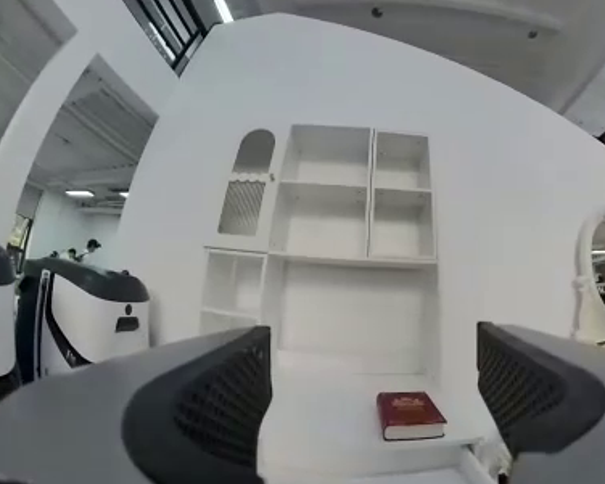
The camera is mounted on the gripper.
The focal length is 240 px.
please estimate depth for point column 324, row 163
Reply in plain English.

1.30 m or so.

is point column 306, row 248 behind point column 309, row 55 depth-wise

no

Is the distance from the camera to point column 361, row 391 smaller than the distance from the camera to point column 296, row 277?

yes

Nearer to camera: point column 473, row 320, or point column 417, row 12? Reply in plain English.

Point column 473, row 320 is in front.

